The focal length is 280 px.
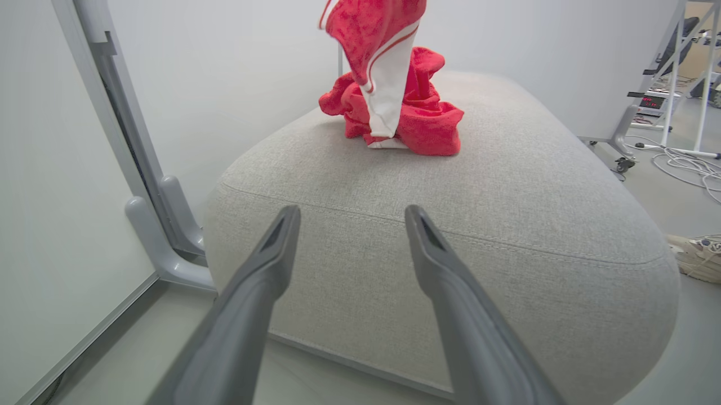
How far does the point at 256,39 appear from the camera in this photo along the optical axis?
2.449 ft

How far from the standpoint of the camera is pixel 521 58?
1.122 m

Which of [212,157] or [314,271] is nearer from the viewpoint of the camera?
[314,271]

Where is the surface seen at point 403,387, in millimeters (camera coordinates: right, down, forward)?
(74, 316, 441)

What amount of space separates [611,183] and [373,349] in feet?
1.117

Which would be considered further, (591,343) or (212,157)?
(212,157)

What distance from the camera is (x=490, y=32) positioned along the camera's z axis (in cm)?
111.0

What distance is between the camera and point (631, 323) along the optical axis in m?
0.225

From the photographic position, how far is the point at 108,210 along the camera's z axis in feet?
1.455

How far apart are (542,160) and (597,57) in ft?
3.635

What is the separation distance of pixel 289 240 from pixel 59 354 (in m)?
0.570

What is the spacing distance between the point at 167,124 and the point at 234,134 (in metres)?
0.197

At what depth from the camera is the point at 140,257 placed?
1.677ft

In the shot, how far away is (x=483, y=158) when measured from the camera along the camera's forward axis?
1.092ft

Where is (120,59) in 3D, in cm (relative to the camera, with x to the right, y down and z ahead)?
(-38.2, -21.4, 42.8)

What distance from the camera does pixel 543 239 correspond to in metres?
0.246

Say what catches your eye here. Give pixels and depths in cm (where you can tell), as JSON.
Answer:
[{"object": "seat", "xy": [507, 197], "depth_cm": 27.8}, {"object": "red-and-white garment", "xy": [388, 72]}, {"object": "shoe", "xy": [698, 256]}]

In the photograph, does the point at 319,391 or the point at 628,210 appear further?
the point at 319,391
